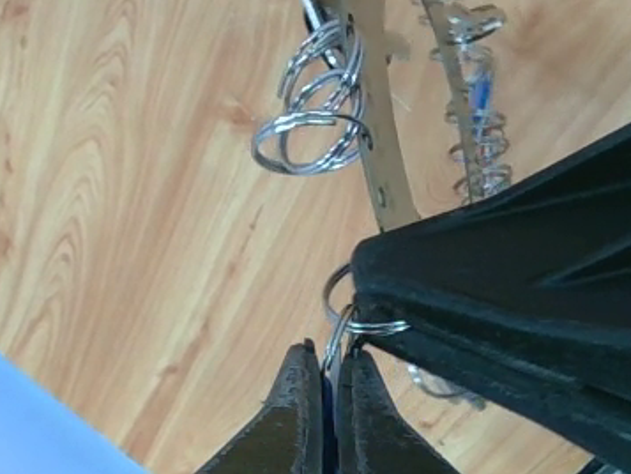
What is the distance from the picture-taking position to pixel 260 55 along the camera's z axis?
1.451ft

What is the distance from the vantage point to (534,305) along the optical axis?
4.61 inches

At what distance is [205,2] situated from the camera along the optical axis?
446mm

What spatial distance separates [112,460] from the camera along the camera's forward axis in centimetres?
66.6

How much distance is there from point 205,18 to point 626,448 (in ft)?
1.27

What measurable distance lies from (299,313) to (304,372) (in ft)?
1.23

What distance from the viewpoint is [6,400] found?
684 millimetres

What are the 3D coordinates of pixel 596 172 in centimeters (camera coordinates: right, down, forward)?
(5.0, -1.1, 13.5)

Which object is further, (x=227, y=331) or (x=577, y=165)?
(x=227, y=331)

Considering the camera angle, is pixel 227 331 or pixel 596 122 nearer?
pixel 596 122

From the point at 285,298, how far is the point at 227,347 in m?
0.07

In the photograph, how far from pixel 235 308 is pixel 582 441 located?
0.41m

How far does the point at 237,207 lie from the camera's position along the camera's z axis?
488mm

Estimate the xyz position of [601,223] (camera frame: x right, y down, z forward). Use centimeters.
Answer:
(4.9, -0.2, 12.9)

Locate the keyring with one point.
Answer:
[320, 119]

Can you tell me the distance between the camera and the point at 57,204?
1.829ft

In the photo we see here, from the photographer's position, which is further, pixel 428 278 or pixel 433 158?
pixel 433 158

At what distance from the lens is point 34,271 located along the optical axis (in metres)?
0.59
